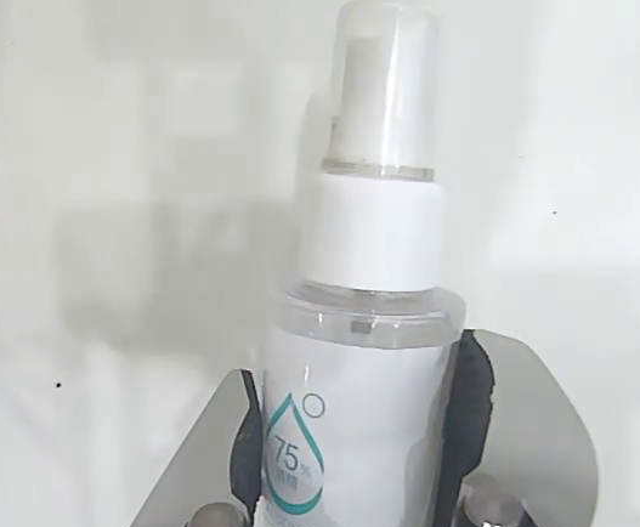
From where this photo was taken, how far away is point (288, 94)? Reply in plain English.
In this image, the depth of point (288, 94) is roughly 171 millimetres.
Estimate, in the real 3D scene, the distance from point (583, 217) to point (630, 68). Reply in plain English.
The distance from point (583, 217) to point (630, 68) is 38 millimetres.
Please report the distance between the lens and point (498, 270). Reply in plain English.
By my estimate, point (498, 270) is 153 millimetres from the camera.
